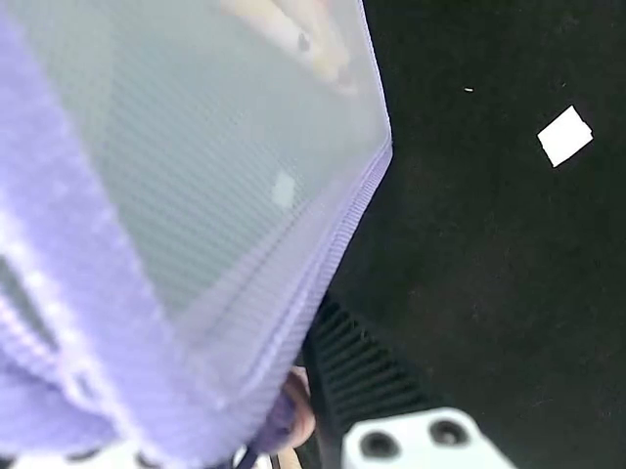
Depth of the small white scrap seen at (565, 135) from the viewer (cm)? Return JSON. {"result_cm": 23.8}
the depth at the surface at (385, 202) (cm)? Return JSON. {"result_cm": 24.8}
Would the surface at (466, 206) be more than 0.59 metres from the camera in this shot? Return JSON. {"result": false}
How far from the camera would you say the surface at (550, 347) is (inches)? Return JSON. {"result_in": 10.7}
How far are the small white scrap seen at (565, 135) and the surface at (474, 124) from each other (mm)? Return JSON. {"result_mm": 49}
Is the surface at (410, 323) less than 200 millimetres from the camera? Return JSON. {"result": false}
